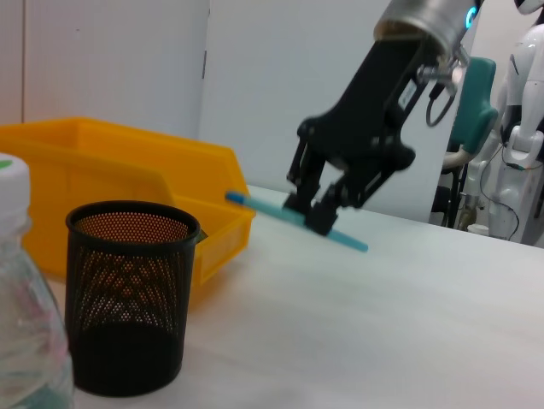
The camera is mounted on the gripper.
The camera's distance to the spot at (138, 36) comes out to 651 mm.
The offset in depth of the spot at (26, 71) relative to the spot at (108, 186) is 71 mm.
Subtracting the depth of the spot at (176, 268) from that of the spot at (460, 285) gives 261 mm.
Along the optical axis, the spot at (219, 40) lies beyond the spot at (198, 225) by 485 mm.
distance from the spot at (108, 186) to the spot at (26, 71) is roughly 162 mm
